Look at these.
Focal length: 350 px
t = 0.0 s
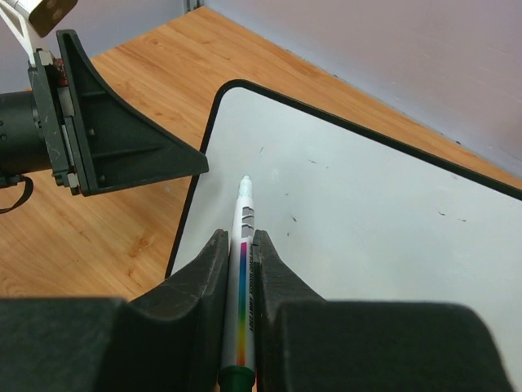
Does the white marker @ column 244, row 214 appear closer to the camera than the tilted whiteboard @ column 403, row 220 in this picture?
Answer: Yes
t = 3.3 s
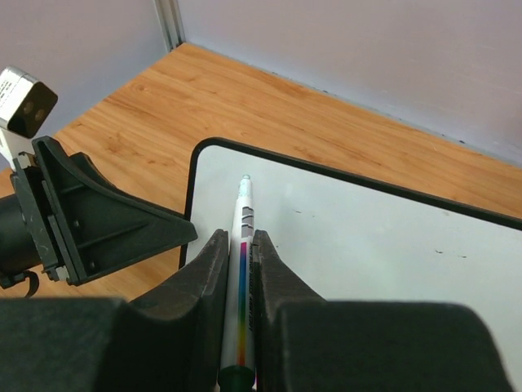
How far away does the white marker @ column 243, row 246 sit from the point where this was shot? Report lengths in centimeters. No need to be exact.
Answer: 13 centimetres
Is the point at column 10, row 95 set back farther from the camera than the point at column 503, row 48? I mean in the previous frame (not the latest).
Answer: No
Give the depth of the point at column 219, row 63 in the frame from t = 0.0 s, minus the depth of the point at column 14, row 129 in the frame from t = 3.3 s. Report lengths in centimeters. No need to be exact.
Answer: 35 centimetres
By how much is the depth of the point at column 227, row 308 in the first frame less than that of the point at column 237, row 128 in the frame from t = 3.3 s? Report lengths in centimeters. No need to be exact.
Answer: 43 centimetres
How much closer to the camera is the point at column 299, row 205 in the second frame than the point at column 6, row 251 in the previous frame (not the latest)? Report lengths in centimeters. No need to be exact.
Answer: 12 centimetres
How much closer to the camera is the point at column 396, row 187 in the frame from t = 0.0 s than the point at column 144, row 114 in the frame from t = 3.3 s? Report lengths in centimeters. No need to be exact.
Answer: 33 centimetres
